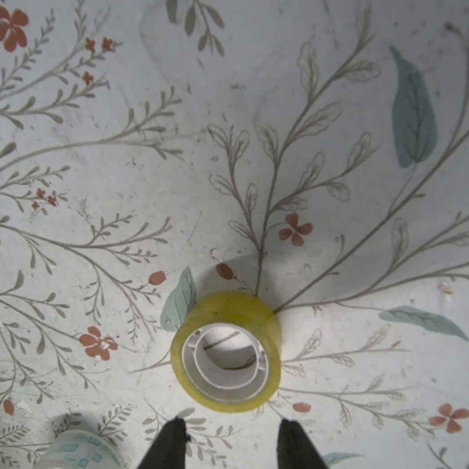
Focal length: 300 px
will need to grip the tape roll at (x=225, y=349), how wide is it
4.4 centimetres
